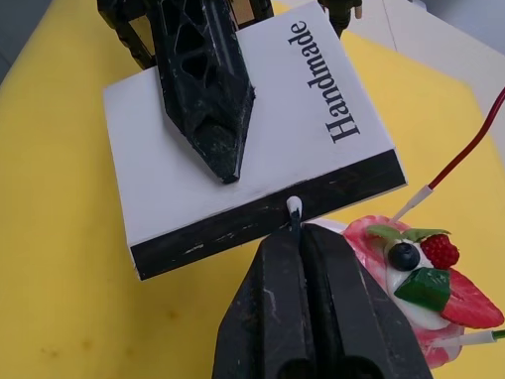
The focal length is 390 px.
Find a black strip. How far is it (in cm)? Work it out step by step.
Location: (366, 179)
Edges: (135, 262), (399, 166)
Size in the image = sqrt((399 - 135)^2 + (262 - 166)^2) = 281 px
Actual size ≈ 8.0 cm
Depth = focal length * actual size / size in the image = 390 * 8.0 / 281 = 11.1 cm
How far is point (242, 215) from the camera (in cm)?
11.0
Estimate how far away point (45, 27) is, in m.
0.26
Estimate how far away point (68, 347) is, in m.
0.18
